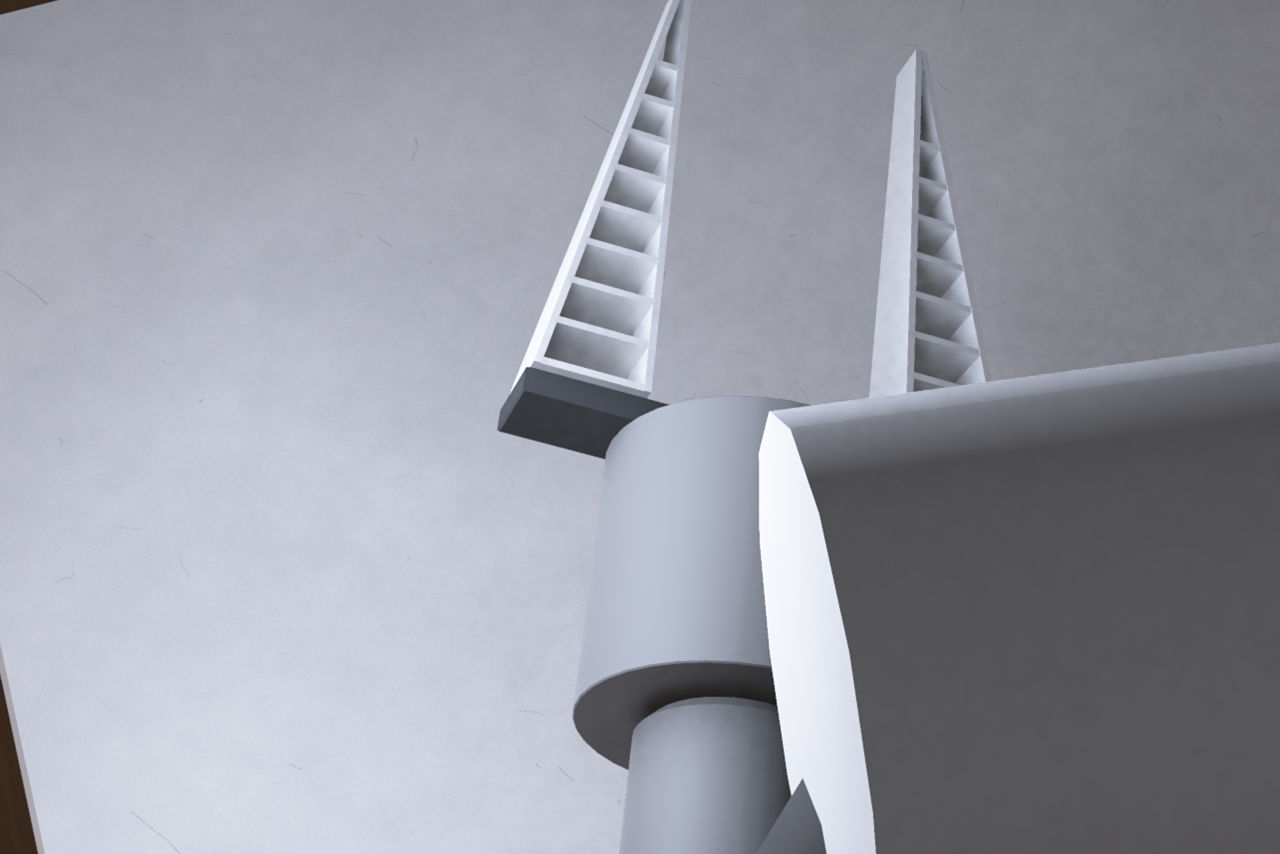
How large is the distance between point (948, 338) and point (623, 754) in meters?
0.13

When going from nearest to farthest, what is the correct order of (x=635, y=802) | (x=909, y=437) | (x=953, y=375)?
1. (x=909, y=437)
2. (x=635, y=802)
3. (x=953, y=375)

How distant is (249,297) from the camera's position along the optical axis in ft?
2.42

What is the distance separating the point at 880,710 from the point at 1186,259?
0.48m

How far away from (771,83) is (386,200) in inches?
5.26

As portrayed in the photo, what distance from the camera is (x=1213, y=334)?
0.73 m

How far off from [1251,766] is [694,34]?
20.80 inches

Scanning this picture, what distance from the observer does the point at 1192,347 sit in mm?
724

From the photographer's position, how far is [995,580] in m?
0.30

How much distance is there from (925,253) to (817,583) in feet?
0.84

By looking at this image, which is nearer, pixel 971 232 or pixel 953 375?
pixel 953 375

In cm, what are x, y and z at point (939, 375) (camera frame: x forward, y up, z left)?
(54.3, 1.2, -6.9)

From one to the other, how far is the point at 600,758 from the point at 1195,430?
36.3 centimetres

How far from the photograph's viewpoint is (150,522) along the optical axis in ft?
2.28

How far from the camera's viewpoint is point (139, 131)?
0.77m

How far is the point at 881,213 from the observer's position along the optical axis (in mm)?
752

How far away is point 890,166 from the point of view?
574mm

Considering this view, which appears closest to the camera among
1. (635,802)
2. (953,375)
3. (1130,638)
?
(1130,638)

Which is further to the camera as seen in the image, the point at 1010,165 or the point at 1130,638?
the point at 1010,165

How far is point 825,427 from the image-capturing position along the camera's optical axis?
12.64 inches

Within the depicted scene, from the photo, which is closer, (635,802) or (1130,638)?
(1130,638)

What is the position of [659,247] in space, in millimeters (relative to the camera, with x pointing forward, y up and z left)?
(519, 40, -4)

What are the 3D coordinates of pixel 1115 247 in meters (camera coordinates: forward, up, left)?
(0.744, 0.057, -0.150)
